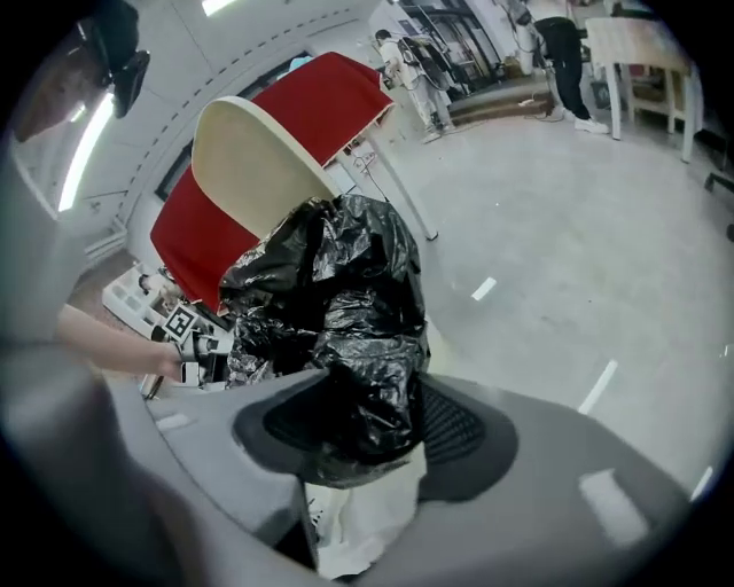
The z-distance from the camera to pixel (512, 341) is 358 millimeters.
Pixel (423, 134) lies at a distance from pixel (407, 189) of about 3003 millimeters.
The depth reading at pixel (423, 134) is 2335 millimeters.
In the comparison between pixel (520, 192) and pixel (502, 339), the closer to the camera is pixel (502, 339).
